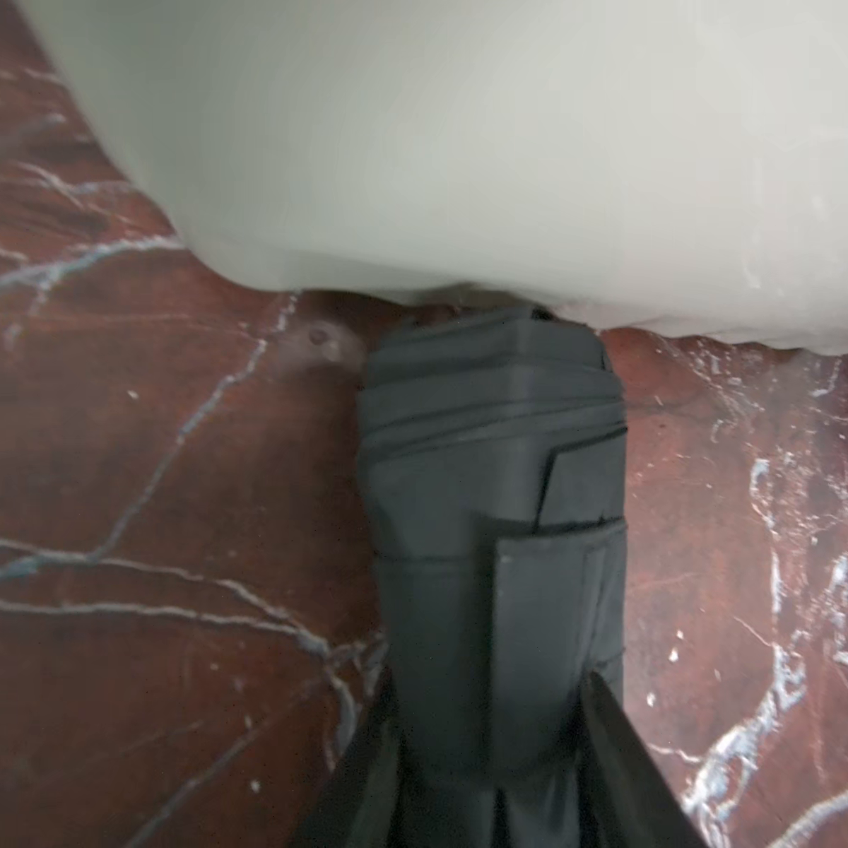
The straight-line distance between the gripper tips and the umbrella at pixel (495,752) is 24 millimetres.
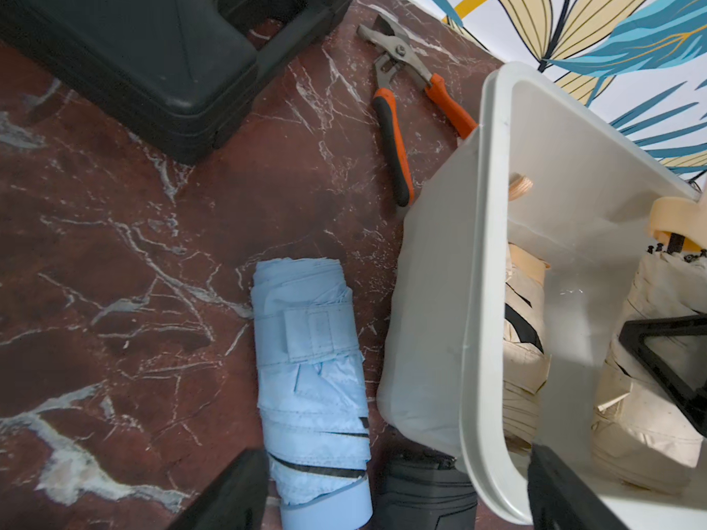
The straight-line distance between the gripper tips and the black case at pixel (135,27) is 237 millimetres.
